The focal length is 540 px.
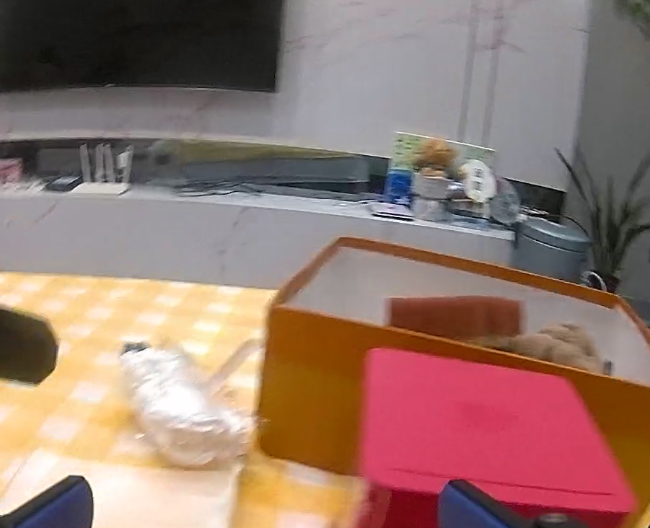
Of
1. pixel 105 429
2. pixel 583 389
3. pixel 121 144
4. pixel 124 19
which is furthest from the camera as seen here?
pixel 121 144

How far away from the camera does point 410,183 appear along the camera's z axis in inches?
77.17

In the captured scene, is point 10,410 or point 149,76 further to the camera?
point 149,76

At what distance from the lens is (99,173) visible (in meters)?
1.872

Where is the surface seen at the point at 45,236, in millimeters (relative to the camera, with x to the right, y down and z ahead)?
(-986, -128, 1753)

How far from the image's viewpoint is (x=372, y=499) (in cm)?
18.2

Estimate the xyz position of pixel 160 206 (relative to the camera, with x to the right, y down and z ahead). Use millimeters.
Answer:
(-541, -201, 1746)

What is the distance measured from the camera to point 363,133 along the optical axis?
6.357 ft

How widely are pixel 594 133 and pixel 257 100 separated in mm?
1298

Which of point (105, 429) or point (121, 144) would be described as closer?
point (105, 429)

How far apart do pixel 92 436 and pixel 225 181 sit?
1.704 metres

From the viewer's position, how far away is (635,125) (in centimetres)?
190.5

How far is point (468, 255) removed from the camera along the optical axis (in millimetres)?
1814

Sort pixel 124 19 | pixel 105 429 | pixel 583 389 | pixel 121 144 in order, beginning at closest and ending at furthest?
pixel 583 389
pixel 105 429
pixel 124 19
pixel 121 144

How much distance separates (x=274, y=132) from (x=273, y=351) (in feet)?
5.538

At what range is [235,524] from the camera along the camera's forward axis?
0.949 ft

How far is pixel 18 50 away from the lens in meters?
1.690

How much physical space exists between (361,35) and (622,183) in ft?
3.873

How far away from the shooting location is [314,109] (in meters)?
1.906

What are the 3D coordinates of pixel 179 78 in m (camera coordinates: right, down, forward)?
(-0.487, -0.659, 1.767)

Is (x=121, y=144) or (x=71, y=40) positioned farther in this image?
(x=121, y=144)

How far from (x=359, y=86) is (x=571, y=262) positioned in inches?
36.96

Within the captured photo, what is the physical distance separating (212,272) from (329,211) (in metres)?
0.445
